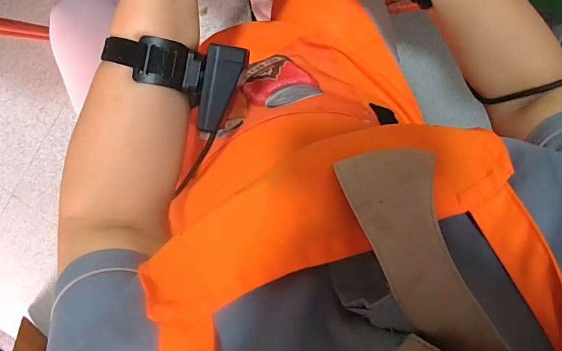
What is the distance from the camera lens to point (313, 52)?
0.52 m

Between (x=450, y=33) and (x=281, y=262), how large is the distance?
244mm

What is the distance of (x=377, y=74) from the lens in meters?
0.52

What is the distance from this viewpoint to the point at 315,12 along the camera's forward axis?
528 mm

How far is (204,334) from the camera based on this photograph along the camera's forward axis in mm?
202

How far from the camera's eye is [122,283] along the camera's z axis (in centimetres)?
24.4

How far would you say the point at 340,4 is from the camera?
51.1cm

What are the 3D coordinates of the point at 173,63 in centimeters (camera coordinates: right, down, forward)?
(-7.8, -8.3, 29.7)

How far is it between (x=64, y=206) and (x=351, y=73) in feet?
1.19

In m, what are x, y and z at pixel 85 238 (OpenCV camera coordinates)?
(-0.140, 0.049, 0.282)

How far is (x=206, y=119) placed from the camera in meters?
0.32

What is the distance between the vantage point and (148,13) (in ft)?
0.94

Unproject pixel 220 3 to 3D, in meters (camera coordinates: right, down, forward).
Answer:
(-0.139, -0.425, 0.976)

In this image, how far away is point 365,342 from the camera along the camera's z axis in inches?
7.46
